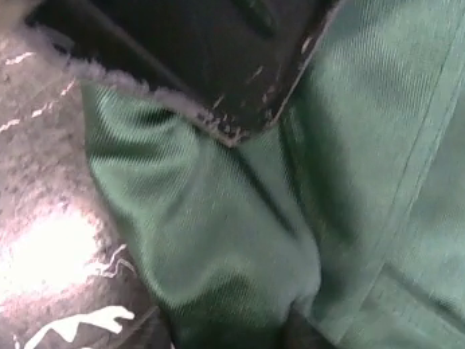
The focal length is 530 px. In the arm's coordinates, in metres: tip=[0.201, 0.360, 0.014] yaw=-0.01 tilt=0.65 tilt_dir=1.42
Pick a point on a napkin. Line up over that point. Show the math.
Napkin: pixel (238, 269)
Spot straight below the gripper: (223, 315)
Error right in the picture ≈ 0.003 m
Error up in the picture ≈ 0.017 m
Picture right, in the arm's axes = (cos(yaw), sin(yaw)) = (cos(-0.01), sin(-0.01)) = (1.000, -0.010)
Picture up, in the arm's axes = (-sin(yaw), cos(yaw)) = (0.010, 1.000)
Move = error right · picture right + error up · picture up = 0.003 · (1.000, -0.010) + 0.017 · (0.010, 1.000) = (0.003, 0.017) m
Target = tip + move = (0.201, 0.360) + (0.003, 0.017) = (0.204, 0.377) m
Distance to move = √(0.003² + 0.017²) = 0.017 m
Lined up to begin with (within 0.02 m)? 0.017 < 0.02, so yes
